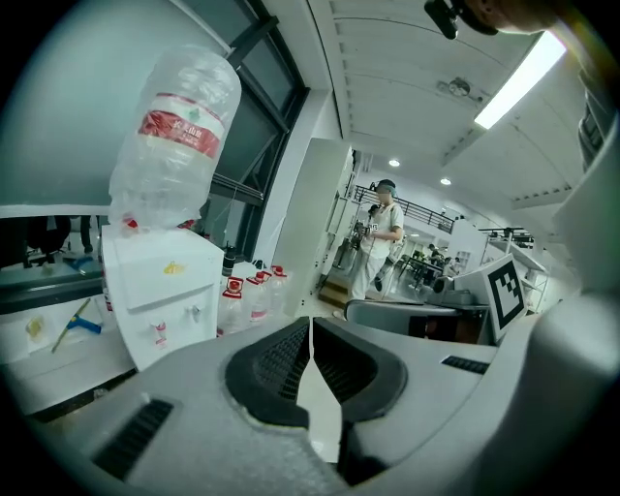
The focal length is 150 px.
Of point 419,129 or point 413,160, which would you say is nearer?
point 419,129

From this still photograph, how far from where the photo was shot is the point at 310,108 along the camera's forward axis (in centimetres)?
131.5

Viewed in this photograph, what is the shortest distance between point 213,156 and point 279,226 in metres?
1.137

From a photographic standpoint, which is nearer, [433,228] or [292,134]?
[292,134]

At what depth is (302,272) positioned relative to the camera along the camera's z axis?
1.401 metres

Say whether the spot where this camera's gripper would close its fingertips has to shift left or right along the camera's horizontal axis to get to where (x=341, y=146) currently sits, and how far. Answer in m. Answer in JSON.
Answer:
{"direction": "right", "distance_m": 0.303}

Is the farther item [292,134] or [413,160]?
[413,160]

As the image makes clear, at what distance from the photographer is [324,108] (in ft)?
4.356

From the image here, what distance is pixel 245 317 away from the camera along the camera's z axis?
84.9cm

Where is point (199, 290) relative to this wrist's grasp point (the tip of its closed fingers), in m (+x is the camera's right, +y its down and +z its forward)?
(-0.333, 0.082, 0.252)

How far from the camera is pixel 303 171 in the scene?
136.1 centimetres

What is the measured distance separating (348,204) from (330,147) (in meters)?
0.631

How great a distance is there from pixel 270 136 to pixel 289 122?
0.297 metres

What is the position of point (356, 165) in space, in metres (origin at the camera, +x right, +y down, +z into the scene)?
(2.171, -3.621, 6.003)

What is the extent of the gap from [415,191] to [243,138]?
7.654 m

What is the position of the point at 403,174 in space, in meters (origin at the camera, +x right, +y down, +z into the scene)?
(4.276, -3.171, 5.597)

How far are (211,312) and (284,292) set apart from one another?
969mm

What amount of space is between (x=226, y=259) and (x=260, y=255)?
47.4 centimetres

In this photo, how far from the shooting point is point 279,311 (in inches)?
52.66

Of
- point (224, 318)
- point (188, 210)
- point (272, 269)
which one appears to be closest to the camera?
point (188, 210)

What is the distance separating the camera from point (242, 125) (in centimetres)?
97.3

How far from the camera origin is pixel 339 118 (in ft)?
5.973

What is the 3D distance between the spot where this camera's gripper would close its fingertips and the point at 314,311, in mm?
1759

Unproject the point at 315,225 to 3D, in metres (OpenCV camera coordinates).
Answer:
(0.056, -0.181, 1.349)

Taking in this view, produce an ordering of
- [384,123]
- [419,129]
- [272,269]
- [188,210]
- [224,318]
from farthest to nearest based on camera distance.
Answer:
[384,123], [419,129], [272,269], [224,318], [188,210]

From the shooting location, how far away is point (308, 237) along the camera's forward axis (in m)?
1.371

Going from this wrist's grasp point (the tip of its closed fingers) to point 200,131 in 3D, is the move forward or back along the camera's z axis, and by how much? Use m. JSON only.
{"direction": "forward", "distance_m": 0.118}
